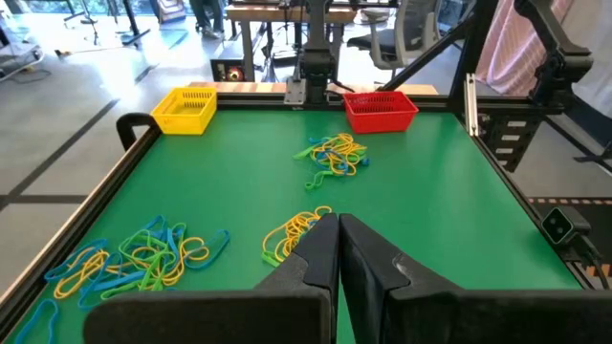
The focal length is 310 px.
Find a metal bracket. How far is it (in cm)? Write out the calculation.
Position in the image: (472, 129)
Endpoints: (468, 73), (472, 135)
Size in pixels = √((472 - 468)² + (135 - 73)²) = 62 px
True size ≈ 14.7 cm
Depth = focal length × true size / size in pixels = 310 × 14.7 / 62 = 73.5 cm
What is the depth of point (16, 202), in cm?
168.9
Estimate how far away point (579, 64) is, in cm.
69.8
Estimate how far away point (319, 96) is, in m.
0.787
